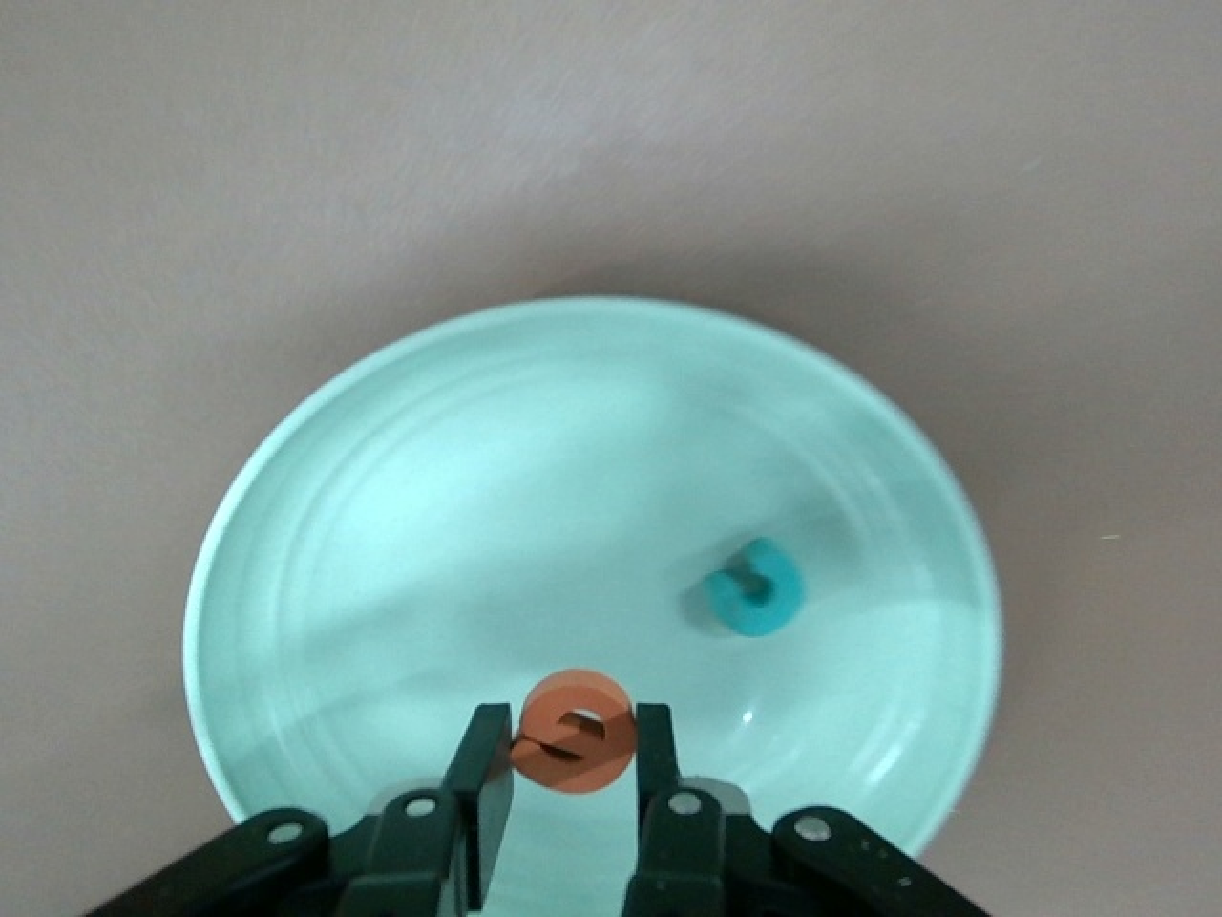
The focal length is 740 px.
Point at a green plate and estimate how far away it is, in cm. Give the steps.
Position in the image: (382, 499)
Edges: (198, 554), (994, 583)
Size in pixels = sqrt((994 - 198)**2 + (583 - 554)**2) = 797 px
Actual size ~ 18.3 cm
Distance = focal length * actual size / size in pixels = 740 * 18.3 / 797 = 17.0 cm
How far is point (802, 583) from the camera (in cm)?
18.9
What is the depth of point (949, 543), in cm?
17.5
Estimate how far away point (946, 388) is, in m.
0.186
